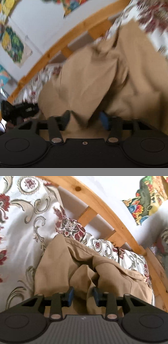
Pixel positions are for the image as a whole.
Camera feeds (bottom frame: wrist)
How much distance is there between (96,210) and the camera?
1.118 feet

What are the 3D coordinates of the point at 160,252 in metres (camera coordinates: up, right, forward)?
(0.068, 0.569, 0.543)

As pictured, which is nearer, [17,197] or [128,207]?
[17,197]

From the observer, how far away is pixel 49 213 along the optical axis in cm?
22.9

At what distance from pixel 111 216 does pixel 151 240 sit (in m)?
0.542

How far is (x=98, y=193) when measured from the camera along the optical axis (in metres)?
0.346

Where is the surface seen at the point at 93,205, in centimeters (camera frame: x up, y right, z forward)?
(20.7, 3.4, 32.5)

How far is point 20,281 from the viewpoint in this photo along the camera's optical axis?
127 millimetres

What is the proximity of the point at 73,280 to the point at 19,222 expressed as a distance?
6.05 inches

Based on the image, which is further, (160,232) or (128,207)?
(160,232)

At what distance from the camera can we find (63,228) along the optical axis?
0.919ft

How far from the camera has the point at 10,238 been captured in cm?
12.9

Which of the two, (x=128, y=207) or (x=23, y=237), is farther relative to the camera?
(x=128, y=207)

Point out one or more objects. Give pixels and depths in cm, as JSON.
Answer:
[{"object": "tan garment", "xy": [60, 266], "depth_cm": 16.1}, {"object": "white floral bedspread", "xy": [5, 227], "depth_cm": 11.7}, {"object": "wooden-framed bed", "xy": [109, 211], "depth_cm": 35.4}]

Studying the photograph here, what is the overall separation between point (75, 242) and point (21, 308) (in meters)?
0.167

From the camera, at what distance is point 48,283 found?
0.144 metres

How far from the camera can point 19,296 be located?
0.114 metres

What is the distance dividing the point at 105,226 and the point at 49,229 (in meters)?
0.292
